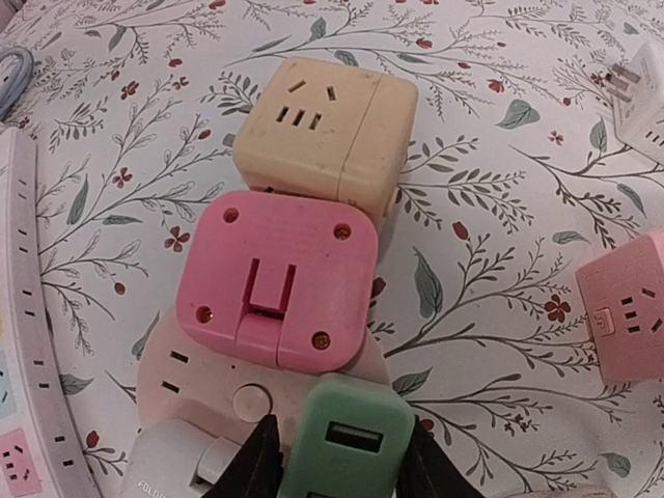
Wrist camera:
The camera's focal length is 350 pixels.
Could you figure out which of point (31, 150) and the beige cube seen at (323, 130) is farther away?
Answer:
point (31, 150)
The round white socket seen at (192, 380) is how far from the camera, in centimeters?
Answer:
11.7 centimeters
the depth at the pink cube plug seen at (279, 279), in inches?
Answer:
4.3 inches
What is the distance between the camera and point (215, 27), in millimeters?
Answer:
224 millimeters
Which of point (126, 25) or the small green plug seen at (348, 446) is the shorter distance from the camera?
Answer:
the small green plug seen at (348, 446)
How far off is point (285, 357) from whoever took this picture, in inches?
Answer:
4.0 inches
